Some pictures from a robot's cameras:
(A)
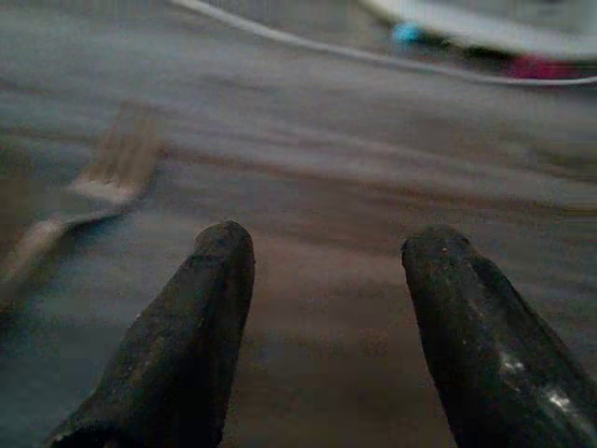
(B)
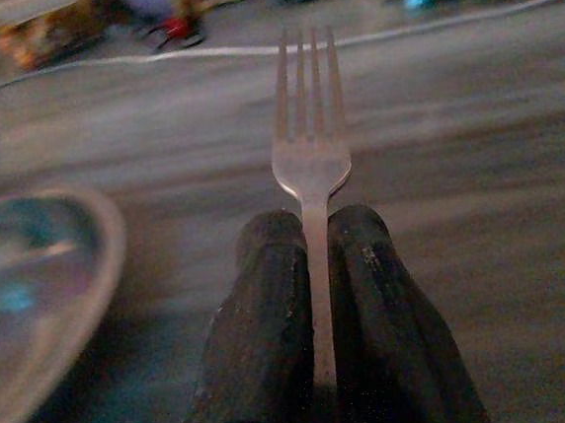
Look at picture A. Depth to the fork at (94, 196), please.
13.1 cm
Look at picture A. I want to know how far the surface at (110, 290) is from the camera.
11.1 cm
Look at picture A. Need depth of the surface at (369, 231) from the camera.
14.3 cm
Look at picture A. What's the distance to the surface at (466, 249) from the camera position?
8.1 cm
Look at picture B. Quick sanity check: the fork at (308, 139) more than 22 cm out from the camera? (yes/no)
no
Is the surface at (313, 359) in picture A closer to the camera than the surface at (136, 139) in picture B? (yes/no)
yes
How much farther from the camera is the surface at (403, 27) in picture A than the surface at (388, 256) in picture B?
19.7 cm
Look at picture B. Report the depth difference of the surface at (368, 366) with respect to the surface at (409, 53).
-17.9 cm
